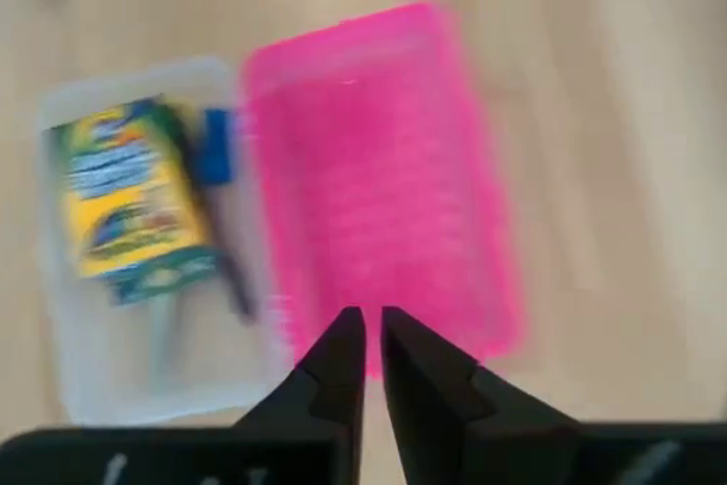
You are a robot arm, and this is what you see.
Where should a text box go to avoid covering the yellow-green crayon box at (130, 196), right or left? -> right
Which gripper side, left or right, should face away from the blue eraser at (216, 147) for a sideways push, as the camera sees it? -> right
